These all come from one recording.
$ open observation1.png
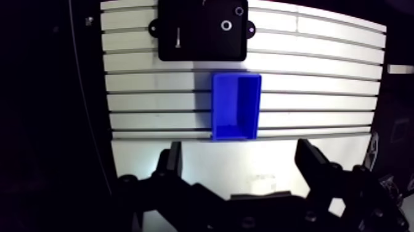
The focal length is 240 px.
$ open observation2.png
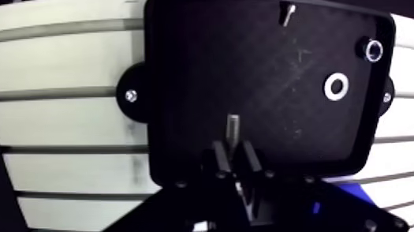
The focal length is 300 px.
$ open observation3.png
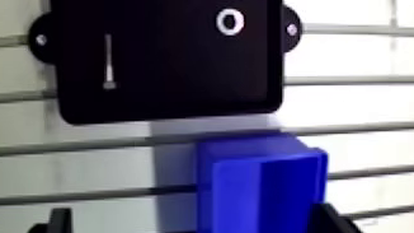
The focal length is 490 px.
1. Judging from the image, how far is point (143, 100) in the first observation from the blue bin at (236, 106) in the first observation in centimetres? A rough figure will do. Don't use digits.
twenty-three centimetres
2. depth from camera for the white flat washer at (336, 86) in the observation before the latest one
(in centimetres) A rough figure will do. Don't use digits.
twenty-three centimetres
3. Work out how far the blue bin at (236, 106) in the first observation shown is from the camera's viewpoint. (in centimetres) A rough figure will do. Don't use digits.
fifty-eight centimetres
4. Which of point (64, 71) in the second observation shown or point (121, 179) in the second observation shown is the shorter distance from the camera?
point (64, 71) in the second observation shown
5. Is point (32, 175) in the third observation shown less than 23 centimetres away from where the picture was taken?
no
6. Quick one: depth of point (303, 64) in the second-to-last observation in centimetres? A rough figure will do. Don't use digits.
twenty-two centimetres
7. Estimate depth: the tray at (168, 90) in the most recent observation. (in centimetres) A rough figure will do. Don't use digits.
forty-three centimetres
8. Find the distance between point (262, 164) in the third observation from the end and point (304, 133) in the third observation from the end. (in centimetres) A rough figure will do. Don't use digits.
fifteen centimetres
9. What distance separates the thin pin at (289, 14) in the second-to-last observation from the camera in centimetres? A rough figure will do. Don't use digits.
twenty centimetres
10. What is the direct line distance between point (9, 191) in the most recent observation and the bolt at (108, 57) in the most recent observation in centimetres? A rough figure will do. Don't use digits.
sixteen centimetres
